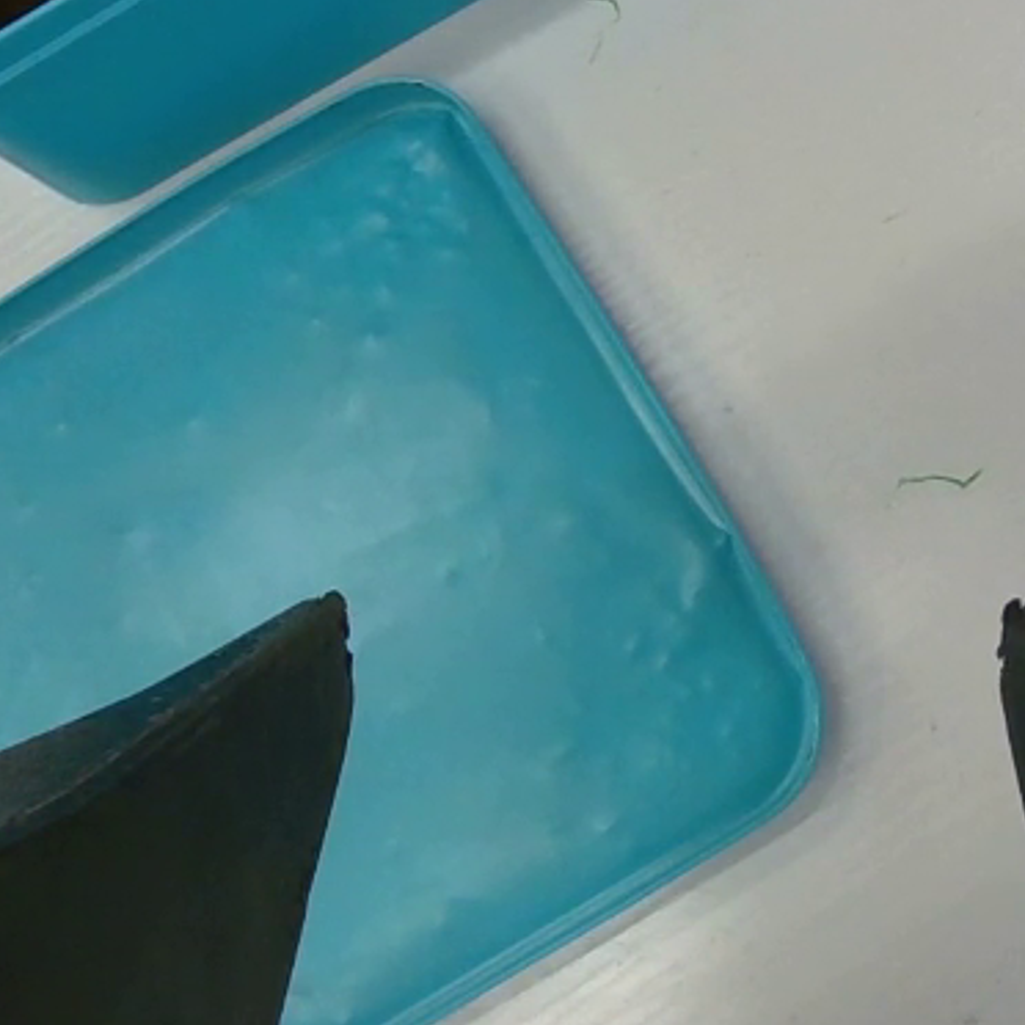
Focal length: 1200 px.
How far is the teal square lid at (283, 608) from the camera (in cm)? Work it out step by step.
Actual size ≈ 18.9 cm
Endpoints: (71, 260), (507, 974)
Apparent size = √((507 − 71)² + (974 − 260)²) = 837 px
Depth = focal length × actual size / apparent size = 1200 × 18.9 / 837 = 27.1 cm
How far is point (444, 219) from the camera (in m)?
0.270
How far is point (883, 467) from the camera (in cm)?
24.9
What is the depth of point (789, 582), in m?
0.248
